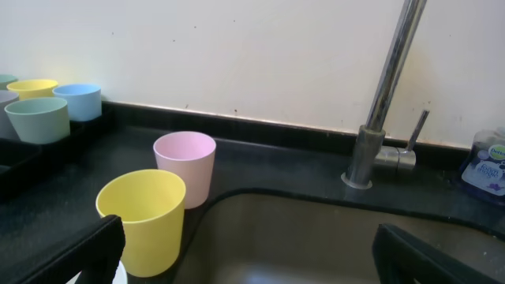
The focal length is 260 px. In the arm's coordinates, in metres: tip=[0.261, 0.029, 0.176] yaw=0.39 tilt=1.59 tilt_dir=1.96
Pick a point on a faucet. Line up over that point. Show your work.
Faucet: at (387, 102)
Going straight down, the gripper lands: below the picture
Offset right in the picture ≈ 0.183 m
Offset up in the picture ≈ 0.265 m
Picture right, in the arm's axes = (cos(yaw), sin(yaw)) = (cos(0.39), sin(0.39)) = (0.925, 0.380)
Picture up, in the arm's axes = (-sin(yaw), cos(yaw)) = (-0.380, 0.925)
Move = offset right × picture right + offset up × picture up = 0.183 × (0.925, 0.380) + 0.265 × (-0.380, 0.925) = (0.069, 0.315) m
New position = tip + move = (0.261, 0.029) + (0.069, 0.315) = (0.330, 0.344) m
Distance to move = √(0.069² + 0.315²) = 0.322 m
Lined up before moving (within 0.02 m)? 0.322 ≥ 0.02, so no
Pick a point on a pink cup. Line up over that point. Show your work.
Pink cup: at (185, 166)
Going straight down, the gripper lands: below the picture
Offset right in the picture ≈ -0.073 m
Offset up in the picture ≈ 0.177 m
Picture right, in the arm's axes = (cos(yaw), sin(yaw)) = (cos(0.39), sin(0.39)) = (0.925, 0.380)
Picture up, in the arm's axes = (-sin(yaw), cos(yaw)) = (-0.380, 0.925)
Move = offset right × picture right + offset up × picture up = -0.073 × (0.925, 0.380) + 0.177 × (-0.380, 0.925) = (-0.135, 0.136) m
New position = tip + move = (0.261, 0.029) + (-0.135, 0.136) = (0.126, 0.165) m
Distance to move = √((-0.135)² + 0.136²) = 0.192 m
Lined up before moving (within 0.02 m)? 0.192 ≥ 0.02, so no
